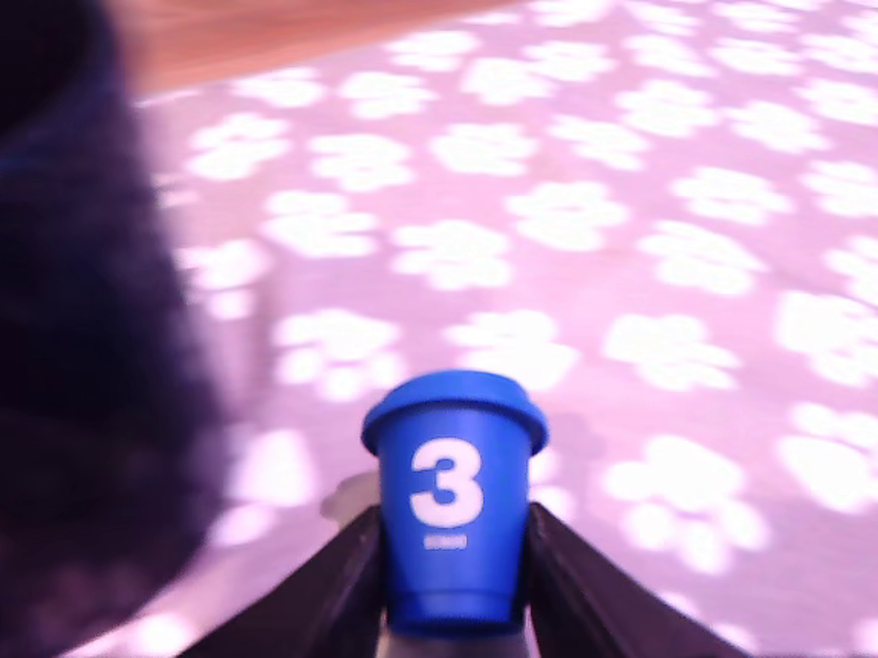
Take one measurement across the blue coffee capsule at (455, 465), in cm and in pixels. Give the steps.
Real span ≈ 4.3 cm
Endpoints: (455, 371), (455, 635)
Apparent span = 635 - 371 = 264 px
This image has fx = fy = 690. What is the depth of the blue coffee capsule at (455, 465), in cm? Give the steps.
Depth = focal length · real span / apparent span = 690 · 4.3 / 264 = 11.2 cm
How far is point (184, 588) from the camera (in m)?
0.140
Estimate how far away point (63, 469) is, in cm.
9.8
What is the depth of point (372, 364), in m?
0.178
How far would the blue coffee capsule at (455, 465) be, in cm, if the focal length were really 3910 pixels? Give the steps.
Depth = focal length · real span / apparent span = 3910 · 4.3 / 264 = 63.7 cm
